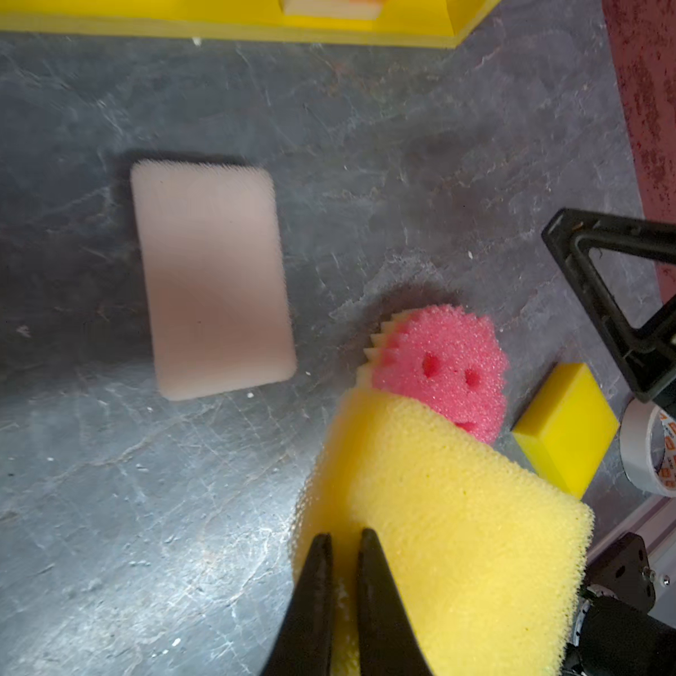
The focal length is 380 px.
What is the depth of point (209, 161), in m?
0.226
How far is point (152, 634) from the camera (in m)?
0.198
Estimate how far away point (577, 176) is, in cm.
37.9
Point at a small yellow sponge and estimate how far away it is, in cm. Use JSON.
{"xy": [565, 430], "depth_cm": 30.6}
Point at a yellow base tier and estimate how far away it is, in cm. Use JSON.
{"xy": [414, 22], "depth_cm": 28.5}
